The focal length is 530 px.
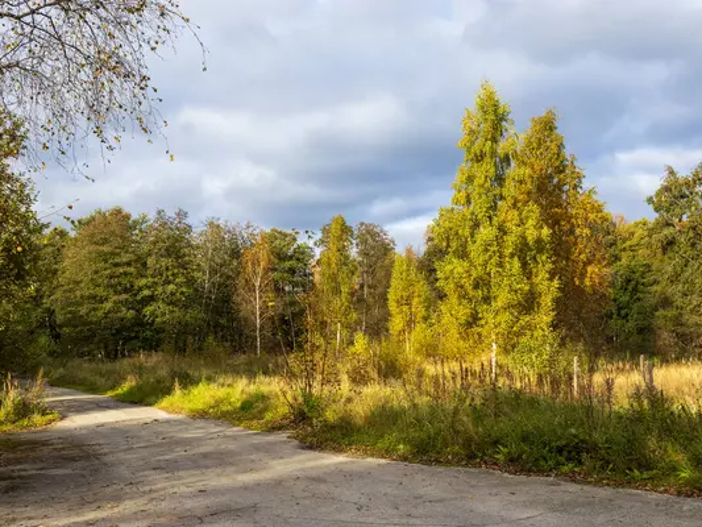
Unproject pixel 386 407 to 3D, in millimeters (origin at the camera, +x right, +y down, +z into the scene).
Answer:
(774, 3126, 11576)

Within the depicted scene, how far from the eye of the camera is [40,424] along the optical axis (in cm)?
1662

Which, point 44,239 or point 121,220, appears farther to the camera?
point 121,220

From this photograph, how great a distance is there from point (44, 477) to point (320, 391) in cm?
615

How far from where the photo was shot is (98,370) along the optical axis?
35420 millimetres

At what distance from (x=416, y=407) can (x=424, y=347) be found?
1369 centimetres

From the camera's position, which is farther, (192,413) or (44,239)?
(192,413)

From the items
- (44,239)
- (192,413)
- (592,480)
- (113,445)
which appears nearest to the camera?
(592,480)

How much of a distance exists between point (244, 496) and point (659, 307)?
46.3 meters

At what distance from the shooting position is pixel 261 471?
28.5 ft

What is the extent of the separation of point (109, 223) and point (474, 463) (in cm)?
4850

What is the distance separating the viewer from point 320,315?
13.6 m

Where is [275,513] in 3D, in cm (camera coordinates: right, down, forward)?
(-86, 286, 613)

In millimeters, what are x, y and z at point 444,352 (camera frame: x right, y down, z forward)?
(3621, 3438, 20624)

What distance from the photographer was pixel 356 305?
49.2m

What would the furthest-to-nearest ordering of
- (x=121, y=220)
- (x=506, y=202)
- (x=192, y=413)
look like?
(x=121, y=220)
(x=506, y=202)
(x=192, y=413)

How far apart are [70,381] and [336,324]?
2742 centimetres

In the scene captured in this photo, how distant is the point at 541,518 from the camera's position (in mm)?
5613

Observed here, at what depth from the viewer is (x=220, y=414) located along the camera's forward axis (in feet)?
54.9

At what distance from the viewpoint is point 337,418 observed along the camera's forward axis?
39.1 feet

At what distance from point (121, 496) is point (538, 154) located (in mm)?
24577

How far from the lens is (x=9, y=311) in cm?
1580

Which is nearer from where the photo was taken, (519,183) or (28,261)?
(28,261)
